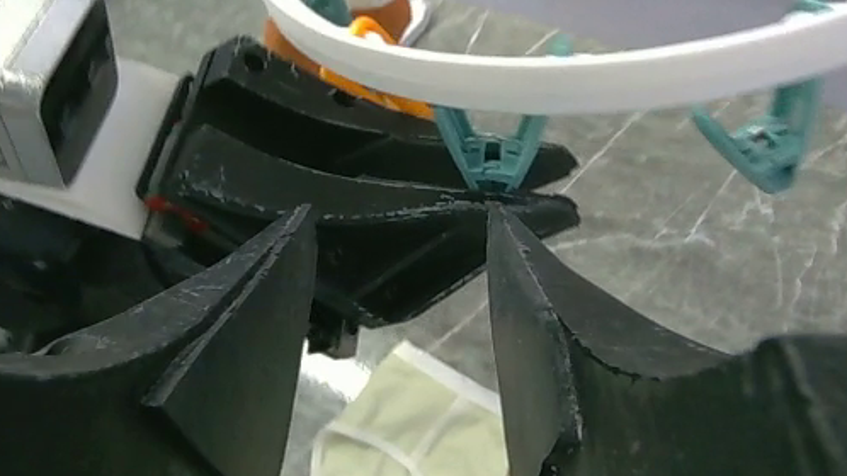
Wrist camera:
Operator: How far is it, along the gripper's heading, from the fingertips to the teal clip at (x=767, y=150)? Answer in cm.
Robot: ~4.1 centimeters
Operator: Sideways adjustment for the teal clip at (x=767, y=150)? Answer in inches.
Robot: 4.1 inches right
